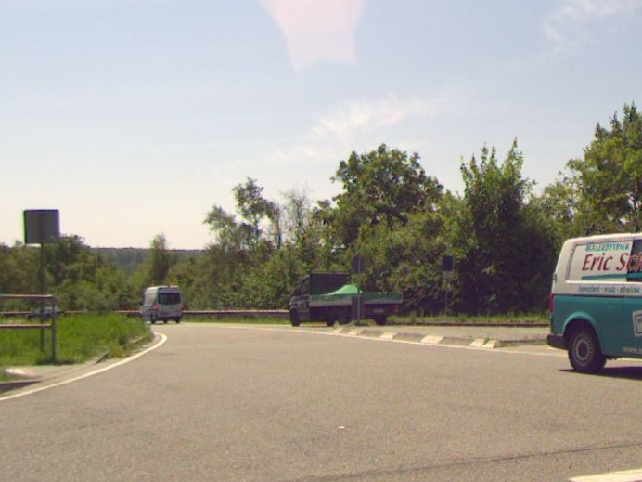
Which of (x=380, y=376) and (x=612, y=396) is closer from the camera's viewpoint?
(x=612, y=396)

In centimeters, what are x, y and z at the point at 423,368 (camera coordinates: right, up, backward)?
(142, -166, -1234)

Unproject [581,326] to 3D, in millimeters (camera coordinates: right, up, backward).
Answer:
(3700, -1159, -12607)

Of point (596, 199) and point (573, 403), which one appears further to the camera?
point (596, 199)

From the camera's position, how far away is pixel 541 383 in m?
10.3

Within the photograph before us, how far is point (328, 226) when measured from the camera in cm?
5234

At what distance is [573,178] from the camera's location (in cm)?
4346

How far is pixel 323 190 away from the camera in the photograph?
2197 inches

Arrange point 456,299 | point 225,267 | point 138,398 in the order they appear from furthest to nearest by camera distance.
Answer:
point 225,267
point 456,299
point 138,398

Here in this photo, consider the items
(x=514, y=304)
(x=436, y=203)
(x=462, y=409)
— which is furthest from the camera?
(x=436, y=203)

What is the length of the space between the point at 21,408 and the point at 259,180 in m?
62.5

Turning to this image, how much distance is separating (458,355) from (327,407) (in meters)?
6.24

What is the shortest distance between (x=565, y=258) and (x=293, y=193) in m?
52.0

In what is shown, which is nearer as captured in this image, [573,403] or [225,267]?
[573,403]

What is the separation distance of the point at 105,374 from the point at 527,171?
32868 millimetres

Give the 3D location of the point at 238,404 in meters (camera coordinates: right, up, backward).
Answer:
(-0.76, -1.51, -8.94)

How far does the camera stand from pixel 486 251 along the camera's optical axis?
4001 centimetres

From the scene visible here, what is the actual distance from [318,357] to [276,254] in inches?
1682

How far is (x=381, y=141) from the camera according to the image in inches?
2228

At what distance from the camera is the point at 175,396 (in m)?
9.85

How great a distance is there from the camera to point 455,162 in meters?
40.5

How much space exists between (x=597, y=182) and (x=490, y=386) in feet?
117

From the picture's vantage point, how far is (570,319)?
42.5ft
